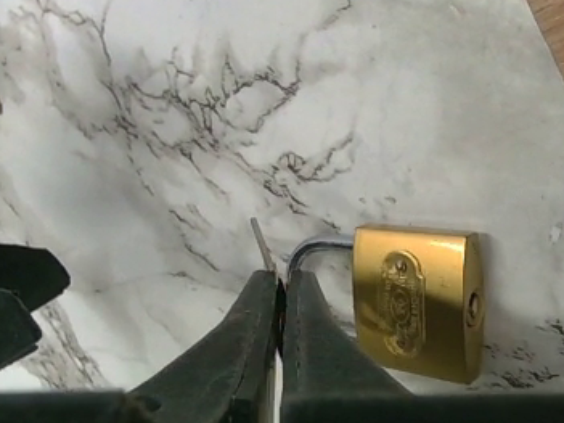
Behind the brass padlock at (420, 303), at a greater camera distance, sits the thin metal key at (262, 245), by five centimetres.
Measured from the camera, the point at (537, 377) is fifteen centimetres away.
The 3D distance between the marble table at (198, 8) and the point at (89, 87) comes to seven centimetres.
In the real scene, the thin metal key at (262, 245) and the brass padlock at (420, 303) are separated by six centimetres, point to point.
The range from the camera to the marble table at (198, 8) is twenty centimetres.
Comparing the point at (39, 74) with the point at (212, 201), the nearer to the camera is the point at (212, 201).
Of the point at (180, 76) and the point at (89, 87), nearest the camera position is the point at (180, 76).
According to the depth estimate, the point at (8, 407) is four centimetres from the camera.
